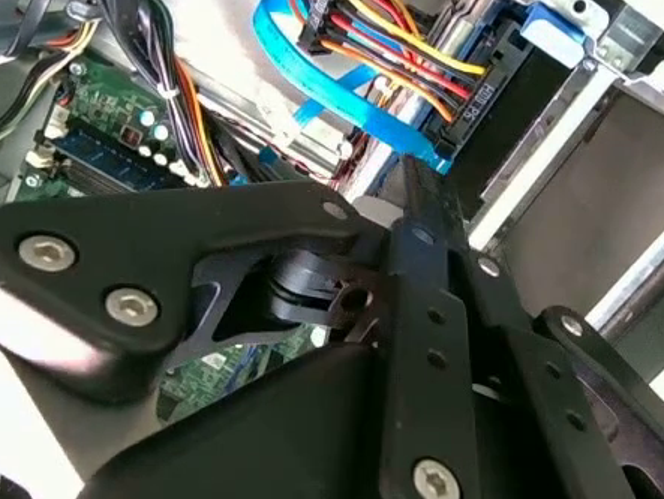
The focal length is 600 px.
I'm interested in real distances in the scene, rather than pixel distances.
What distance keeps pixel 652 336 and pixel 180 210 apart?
0.449 ft

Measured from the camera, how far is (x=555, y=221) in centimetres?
28.2

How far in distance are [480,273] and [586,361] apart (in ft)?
0.091

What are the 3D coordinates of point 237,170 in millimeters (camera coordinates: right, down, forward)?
(-43, -37, 275)

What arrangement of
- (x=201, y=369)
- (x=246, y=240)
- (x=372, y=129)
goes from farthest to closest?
(x=201, y=369)
(x=372, y=129)
(x=246, y=240)

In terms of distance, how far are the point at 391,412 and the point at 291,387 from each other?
0.050 ft

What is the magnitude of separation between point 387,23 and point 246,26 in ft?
0.577

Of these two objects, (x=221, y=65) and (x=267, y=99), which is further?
(x=221, y=65)

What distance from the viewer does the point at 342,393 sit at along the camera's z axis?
0.084 metres

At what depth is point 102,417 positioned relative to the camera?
74 mm

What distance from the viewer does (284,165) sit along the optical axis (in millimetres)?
283

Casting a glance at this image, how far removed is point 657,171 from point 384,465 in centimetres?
19.3

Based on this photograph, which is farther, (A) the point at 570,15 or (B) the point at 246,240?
(A) the point at 570,15

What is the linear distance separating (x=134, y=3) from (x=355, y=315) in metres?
0.160

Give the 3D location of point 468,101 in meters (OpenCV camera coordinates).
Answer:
(0.036, -0.039, 0.154)

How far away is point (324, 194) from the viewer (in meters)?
0.121

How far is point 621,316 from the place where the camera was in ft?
0.546

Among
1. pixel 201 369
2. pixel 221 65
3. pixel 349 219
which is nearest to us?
pixel 349 219

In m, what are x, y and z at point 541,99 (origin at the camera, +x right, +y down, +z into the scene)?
(0.058, -0.042, 0.160)

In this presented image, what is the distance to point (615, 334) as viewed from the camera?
16.6 cm

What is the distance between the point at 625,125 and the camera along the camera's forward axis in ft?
0.835

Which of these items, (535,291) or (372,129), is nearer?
(372,129)

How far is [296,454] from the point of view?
0.236 ft
